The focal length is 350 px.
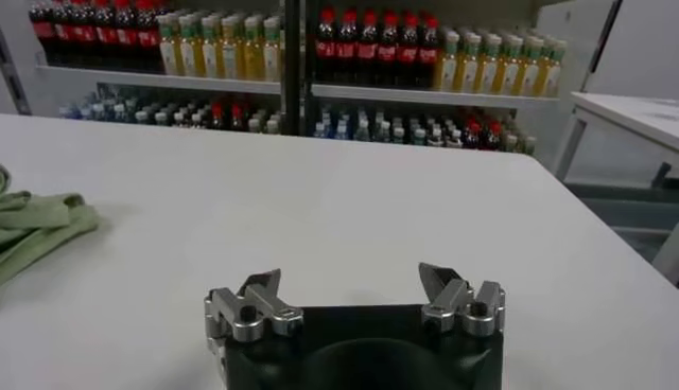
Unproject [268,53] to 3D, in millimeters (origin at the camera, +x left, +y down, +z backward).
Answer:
(251, -509, -1199)

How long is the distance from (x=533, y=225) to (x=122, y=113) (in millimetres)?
1413

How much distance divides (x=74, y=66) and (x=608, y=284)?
5.235 ft

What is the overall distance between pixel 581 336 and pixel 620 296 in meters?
0.079

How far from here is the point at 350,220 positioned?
39.3cm

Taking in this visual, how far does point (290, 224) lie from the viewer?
14.94 inches

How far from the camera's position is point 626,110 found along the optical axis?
3.032ft

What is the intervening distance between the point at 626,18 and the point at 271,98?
166.3 cm

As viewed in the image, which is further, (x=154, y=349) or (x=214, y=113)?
(x=214, y=113)

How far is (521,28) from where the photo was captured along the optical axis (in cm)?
144.5

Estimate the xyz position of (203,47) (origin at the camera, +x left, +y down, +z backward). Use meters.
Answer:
(0.479, -0.533, -1.198)

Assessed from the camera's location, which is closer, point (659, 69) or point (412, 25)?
point (412, 25)

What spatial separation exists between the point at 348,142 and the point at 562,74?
1.058m

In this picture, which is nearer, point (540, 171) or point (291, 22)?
point (540, 171)

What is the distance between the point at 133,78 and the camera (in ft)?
3.986

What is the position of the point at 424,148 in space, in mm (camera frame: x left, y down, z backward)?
(-138, -88, -583)

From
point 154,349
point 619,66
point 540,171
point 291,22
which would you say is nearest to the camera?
point 154,349

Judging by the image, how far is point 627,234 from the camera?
1.791m

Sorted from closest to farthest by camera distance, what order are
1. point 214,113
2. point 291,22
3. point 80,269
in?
1. point 80,269
2. point 291,22
3. point 214,113

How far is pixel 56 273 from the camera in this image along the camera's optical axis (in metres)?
0.295

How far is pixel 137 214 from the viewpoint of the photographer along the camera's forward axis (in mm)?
376

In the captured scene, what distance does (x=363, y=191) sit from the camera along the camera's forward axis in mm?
452

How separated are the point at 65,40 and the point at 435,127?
134.5 centimetres
